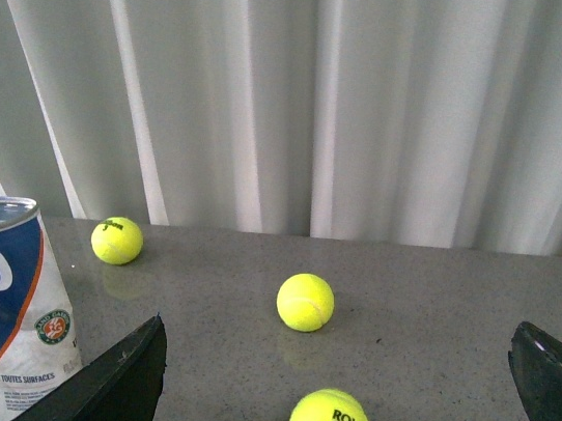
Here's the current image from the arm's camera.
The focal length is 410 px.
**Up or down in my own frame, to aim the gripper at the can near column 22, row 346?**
For pointing at the can near column 22, row 346, the required vertical shift in the gripper's frame is down.

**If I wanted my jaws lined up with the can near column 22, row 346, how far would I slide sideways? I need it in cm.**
Seen from the wrist camera, the can near column 22, row 346 is offset from the fingertips by 21.0cm to the left.

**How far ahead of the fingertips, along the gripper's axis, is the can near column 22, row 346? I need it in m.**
Ignoring sideways offset, the can near column 22, row 346 is ahead of the fingertips along the gripper's pointing direction by 0.142m.

